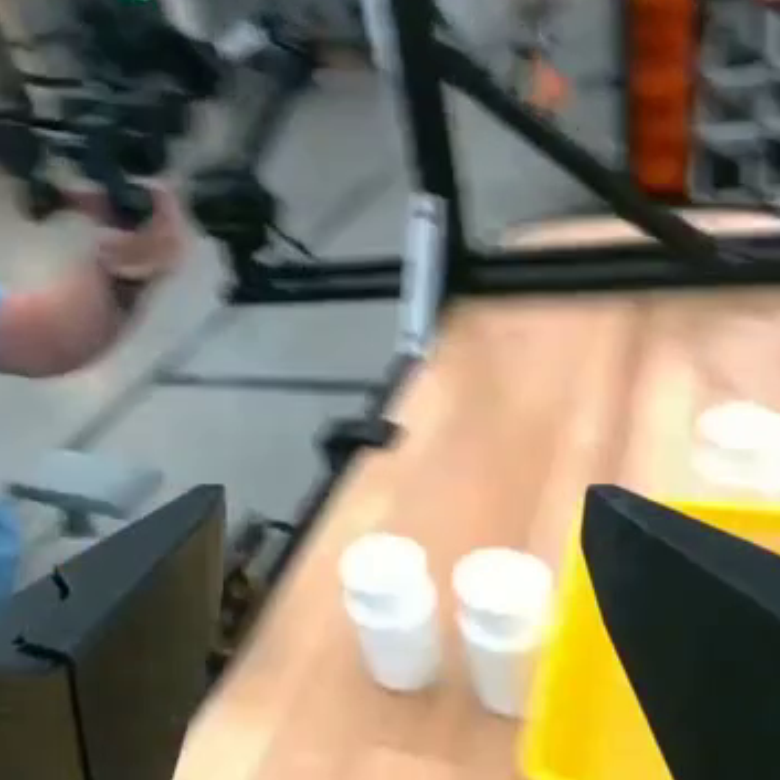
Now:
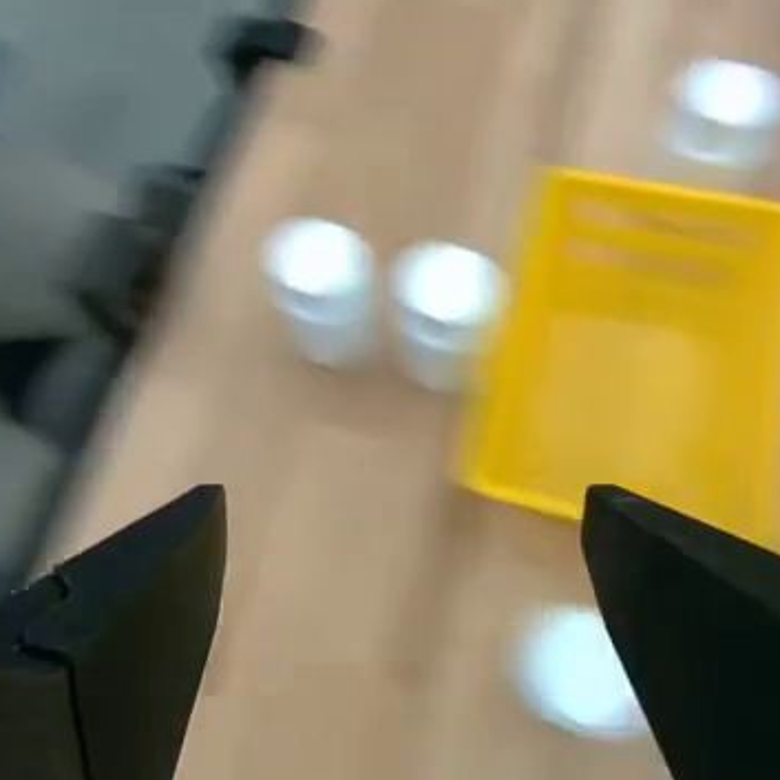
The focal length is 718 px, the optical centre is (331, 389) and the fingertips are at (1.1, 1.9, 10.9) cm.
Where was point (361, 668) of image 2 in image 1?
out of view
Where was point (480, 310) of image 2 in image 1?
[533, 601]
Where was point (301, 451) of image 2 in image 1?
[369, 777]
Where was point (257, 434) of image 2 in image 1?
[324, 758]
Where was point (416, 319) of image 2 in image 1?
[475, 617]
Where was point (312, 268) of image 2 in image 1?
[378, 568]
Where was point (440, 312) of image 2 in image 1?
[497, 607]
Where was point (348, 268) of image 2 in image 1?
[409, 568]
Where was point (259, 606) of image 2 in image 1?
out of view
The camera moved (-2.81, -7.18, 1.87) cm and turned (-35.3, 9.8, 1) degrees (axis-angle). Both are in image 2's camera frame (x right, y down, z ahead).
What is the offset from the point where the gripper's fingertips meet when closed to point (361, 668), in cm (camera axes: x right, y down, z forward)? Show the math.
Match in image 1: out of view, so can't triangulate
Depth ≈ 30.4 cm
Right of the camera = (x - centre x) × depth / focal length = (361 - 331) × 30.4 / 718 = 1.3 cm
Down from the camera = (y - centre y) × depth / focal length = (668 - 389) × 30.4 / 718 = 11.8 cm
From the fingertips = (right, down, depth) - fingertips = (1.3, 11.8, 30.4) - (1.1, 1.9, 10.9) = (0.2, 9.9, 19.5) cm
Between the fingers? no
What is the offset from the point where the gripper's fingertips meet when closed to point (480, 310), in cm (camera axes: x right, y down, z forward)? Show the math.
Match in image 1: (533, 601)
Lens distortion: small
Without the rotation = (533, 601) rotated by (35.3, -9.8, -1) degrees = (403, 141)
Parallax in y = 141 - 310 = -169 px
Pixels from centre = 141 - 389 = -248 px
Depth = (focal length × move down - pixels from centre × move ahead) / parallax = (718 × (-7.18) - (-248) × 1.87) / (-169) = (-5155.24 - (-463.76)) / (-169) = -4691.48 / (-169) = 27.8 cm
Right of the camera = (x - centre x) × depth / focal length = (480 - 331) × 27.8 / 718 = 5.8 cm
Down from the camera = (y - centre y) × depth / focal length = (310 - 389) × 27.8 / 718 = -3.1 cm
From the fingertips = (right, down, depth) - fingertips = (5.8, -3.1, 27.8) - (1.1, 1.9, 10.9) = (4.7, -5.0, 16.9) cm
Between the fingers? no
